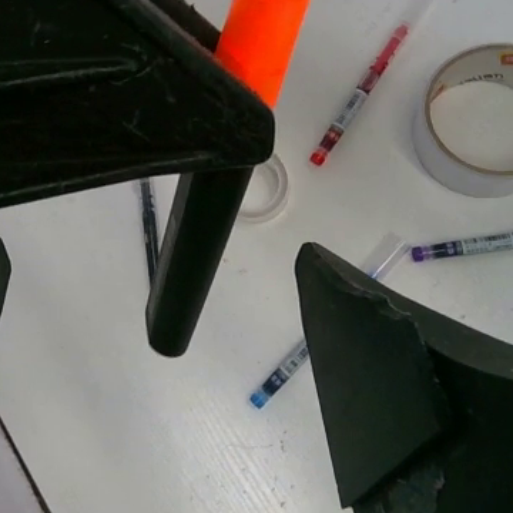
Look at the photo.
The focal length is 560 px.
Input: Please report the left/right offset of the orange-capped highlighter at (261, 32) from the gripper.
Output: 1.0 inches right or so.
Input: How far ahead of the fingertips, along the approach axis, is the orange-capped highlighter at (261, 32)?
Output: It's 0.8 inches.
